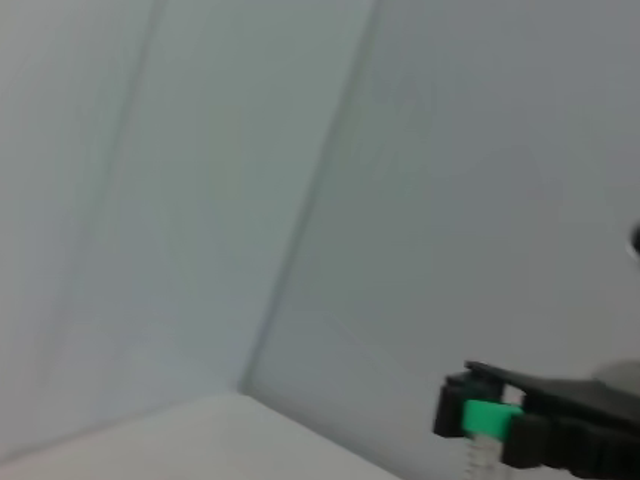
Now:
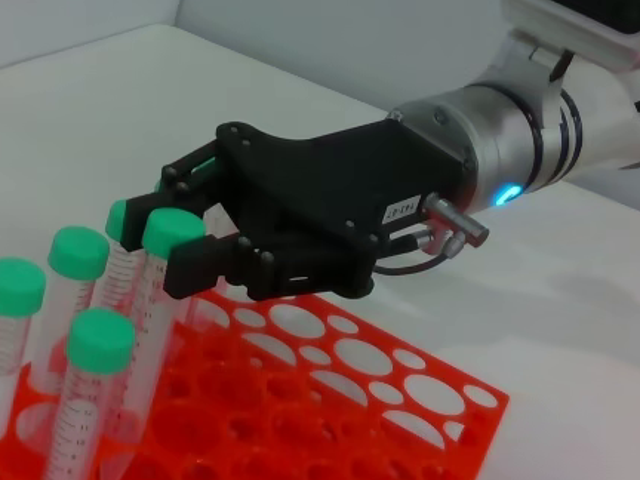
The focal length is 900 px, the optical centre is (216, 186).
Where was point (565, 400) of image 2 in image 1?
out of view
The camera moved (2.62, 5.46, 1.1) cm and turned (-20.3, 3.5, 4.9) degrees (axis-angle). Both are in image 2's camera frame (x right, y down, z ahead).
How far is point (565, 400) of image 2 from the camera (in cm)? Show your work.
Same point in image 1: out of view, so can't triangulate
Depth: about 53.6 cm
